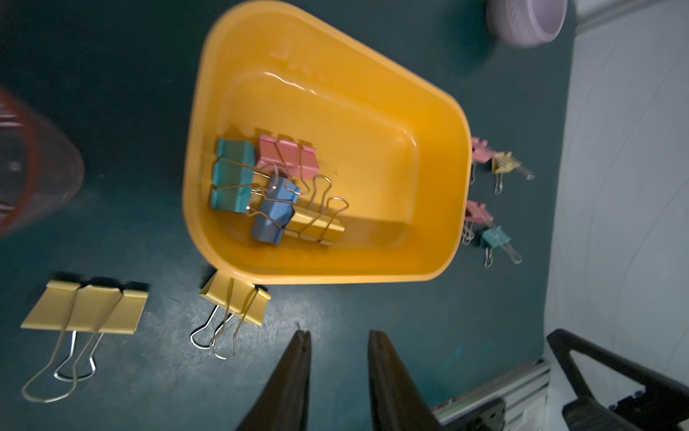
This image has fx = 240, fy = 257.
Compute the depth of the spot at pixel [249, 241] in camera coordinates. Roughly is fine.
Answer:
I'd estimate 20 centimetres.
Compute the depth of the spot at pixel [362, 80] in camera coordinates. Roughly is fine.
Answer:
I'd estimate 21 centimetres.
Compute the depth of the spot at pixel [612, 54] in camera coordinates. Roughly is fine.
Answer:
I'd estimate 50 centimetres.
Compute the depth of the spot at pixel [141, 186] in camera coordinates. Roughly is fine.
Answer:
I'd estimate 17 centimetres.
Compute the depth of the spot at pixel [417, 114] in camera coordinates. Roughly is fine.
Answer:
I'd estimate 25 centimetres.
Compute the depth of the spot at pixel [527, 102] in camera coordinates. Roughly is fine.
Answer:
I'd estimate 43 centimetres.
